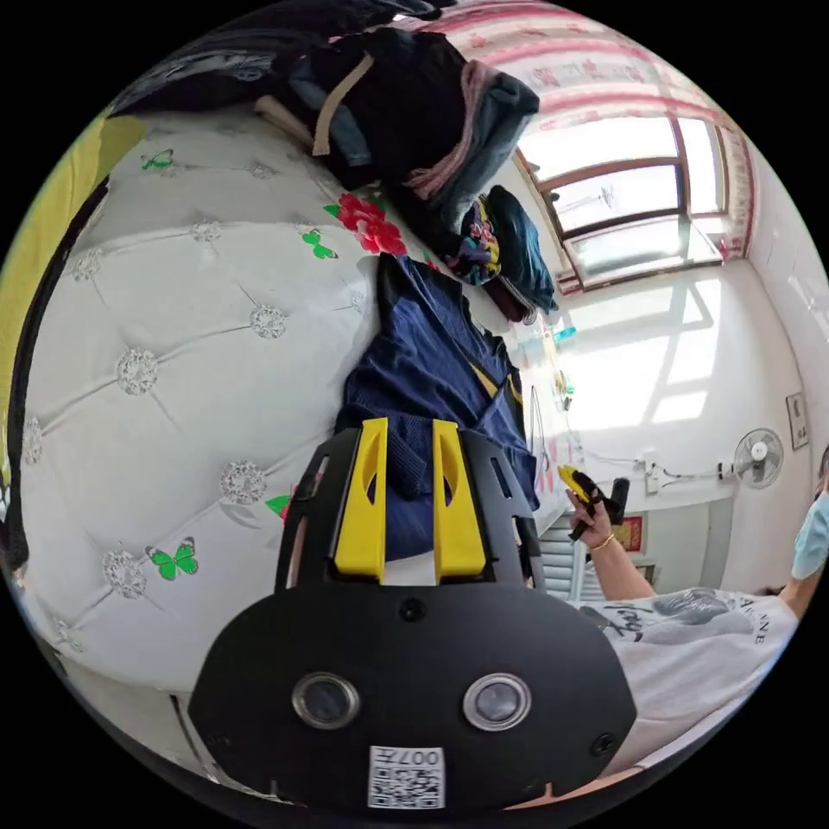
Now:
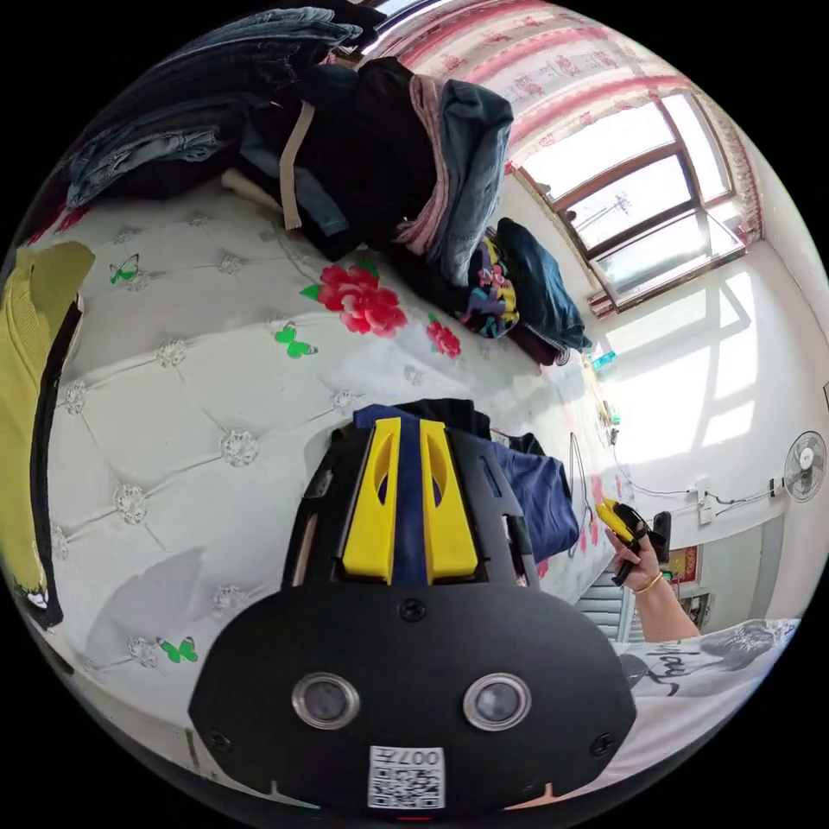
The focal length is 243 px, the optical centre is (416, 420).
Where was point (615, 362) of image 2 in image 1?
[574, 337]
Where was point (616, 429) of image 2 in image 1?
[569, 398]
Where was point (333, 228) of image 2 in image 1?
[358, 160]
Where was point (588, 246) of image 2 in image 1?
[565, 228]
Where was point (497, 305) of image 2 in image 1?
[484, 255]
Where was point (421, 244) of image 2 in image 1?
[428, 191]
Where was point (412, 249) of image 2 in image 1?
[418, 194]
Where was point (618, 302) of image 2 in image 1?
[586, 283]
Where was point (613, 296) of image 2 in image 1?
[581, 277]
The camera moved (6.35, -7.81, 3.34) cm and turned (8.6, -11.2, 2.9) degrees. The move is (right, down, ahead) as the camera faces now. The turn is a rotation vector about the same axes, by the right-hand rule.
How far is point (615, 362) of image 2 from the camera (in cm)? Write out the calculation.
Same point in image 1: (574, 337)
Lens distortion: too large to triangulate
Depth ≈ 166.7 cm
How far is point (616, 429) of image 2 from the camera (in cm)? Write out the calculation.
Same point in image 1: (569, 398)
Lens distortion: too large to triangulate
Depth ≈ 152.7 cm
